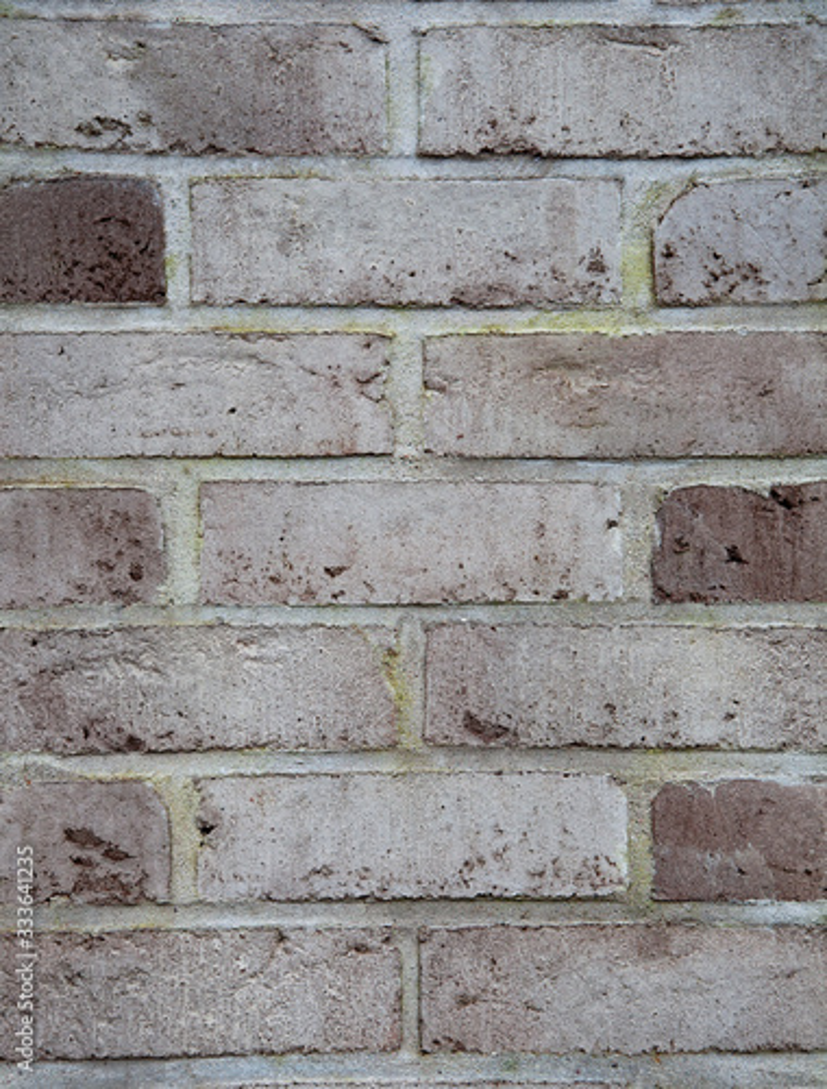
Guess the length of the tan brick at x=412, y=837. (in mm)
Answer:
210 mm
